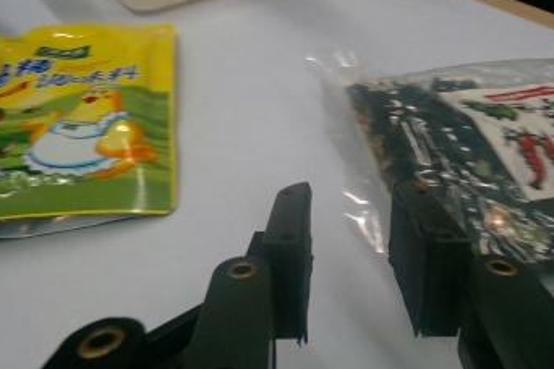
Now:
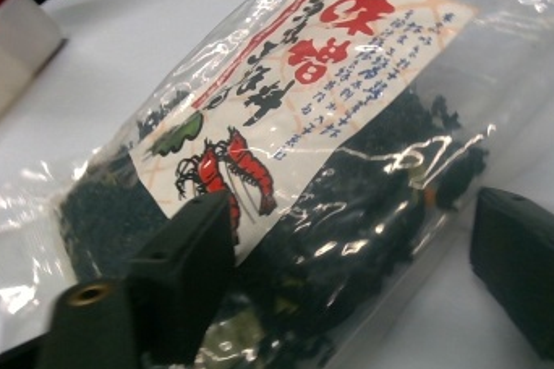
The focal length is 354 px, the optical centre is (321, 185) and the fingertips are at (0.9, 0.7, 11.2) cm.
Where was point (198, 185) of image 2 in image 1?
[520, 148]
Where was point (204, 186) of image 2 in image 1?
[525, 151]
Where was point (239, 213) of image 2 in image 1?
[544, 177]
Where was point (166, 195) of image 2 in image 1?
[493, 138]
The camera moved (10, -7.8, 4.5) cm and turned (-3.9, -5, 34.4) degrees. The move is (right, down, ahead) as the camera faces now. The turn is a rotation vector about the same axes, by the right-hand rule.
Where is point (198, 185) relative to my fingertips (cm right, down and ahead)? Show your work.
Same point in image 1: (520, 148)
Lens distortion: small
Without the rotation = (520, 148) rotated by (3.9, 5, -34.4) degrees = (497, -1)
Shift in x = 497 - 198 = 299 px
Pixels from centre = 497 - 321 = 176 px
Depth = (focal length * move right - pixels from centre * move ahead) / shift = (354 * 10 - 176 * 4.5) / 299 = (3540 - 792) / 299 = 2748 / 299 = 9.2 cm
Right of the camera = (x - centre x) * depth / focal length = (198 - 321) * 9.2 / 354 = -3.2 cm
Down from the camera = (y - centre y) * depth / focal length = (185 - 185) * 9.2 / 354 = 0.0 cm
From the fingertips = (right, down, depth) - fingertips = (-3.2, 0.0, 9.2) - (0.9, 0.7, 11.2) = (-4.1, -0.7, -2.0) cm
Would closing now pinch that exact spot? maybe
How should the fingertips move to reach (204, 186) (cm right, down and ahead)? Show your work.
Same point in image 1: (525, 151)
Lens distortion: small
Without the rotation = (525, 151) rotated by (3.9, 5, -34.4) degrees = (504, -2)
Shift in x = 504 - 204 = 300 px
Pixels from centre = 504 - 321 = 183 px
Depth = (focal length * move right - pixels from centre * move ahead) / shift = (354 * 10 - 183 * 4.5) / 300 = (3540 - 823.5) / 300 = 2716.5 / 300 = 9.1 cm
Right of the camera = (x - centre x) * depth / focal length = (204 - 321) * 9.1 / 354 = -3.0 cm
Down from the camera = (y - centre y) * depth / focal length = (186 - 185) * 9.1 / 354 = 0.0 cm
From the fingertips = (right, down, depth) - fingertips = (-3.0, 0.0, 9.1) - (0.9, 0.7, 11.2) = (-3.9, -0.7, -2.1) cm
Would closing now pinch that exact spot? maybe
